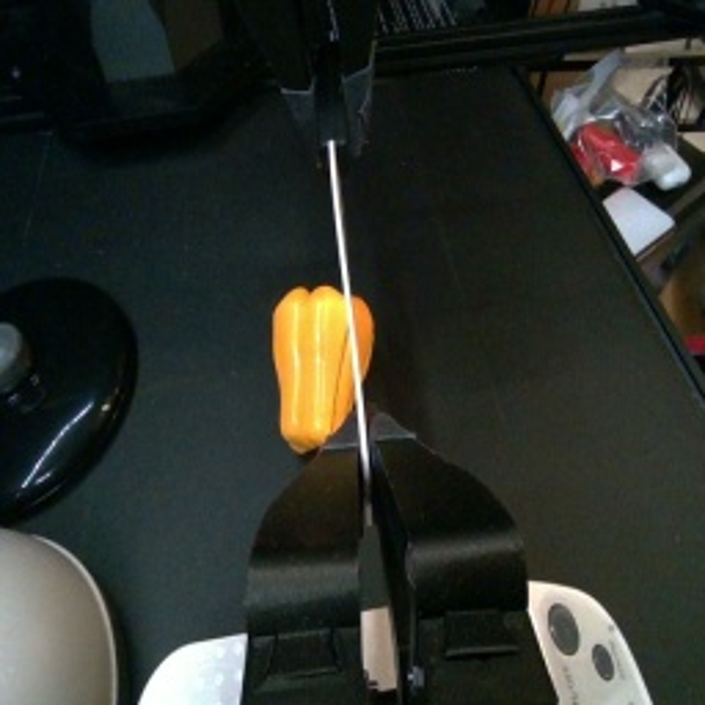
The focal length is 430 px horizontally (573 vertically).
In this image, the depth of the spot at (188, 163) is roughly 30.0 cm.
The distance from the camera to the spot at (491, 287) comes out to 24.9 cm.
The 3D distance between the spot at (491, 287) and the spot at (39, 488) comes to 23.9 cm.
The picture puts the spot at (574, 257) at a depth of 25.9 cm.
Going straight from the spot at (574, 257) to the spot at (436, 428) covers 12.6 cm.
